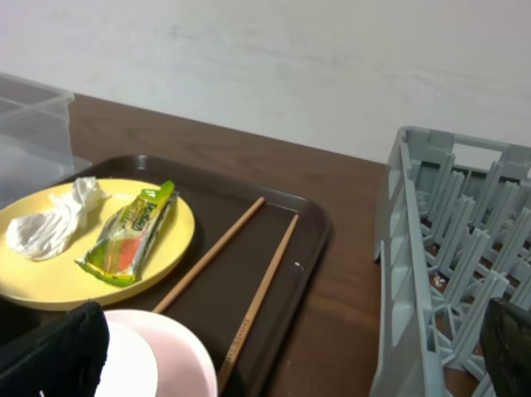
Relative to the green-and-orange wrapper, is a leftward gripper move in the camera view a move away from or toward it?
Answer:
toward
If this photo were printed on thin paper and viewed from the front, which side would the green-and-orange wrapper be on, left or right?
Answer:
left
